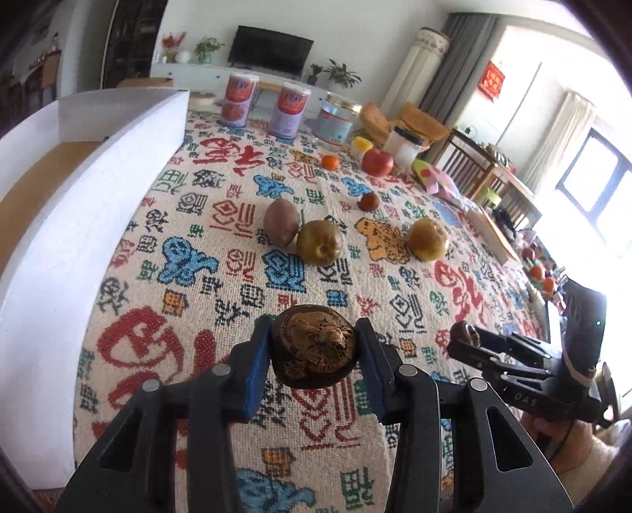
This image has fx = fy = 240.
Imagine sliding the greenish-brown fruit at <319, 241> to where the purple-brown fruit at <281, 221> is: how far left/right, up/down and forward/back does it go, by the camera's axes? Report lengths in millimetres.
38mm left, 21mm up, 6mm forward.
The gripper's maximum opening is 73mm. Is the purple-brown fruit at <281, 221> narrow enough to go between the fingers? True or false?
True.
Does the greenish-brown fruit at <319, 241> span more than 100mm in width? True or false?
False.
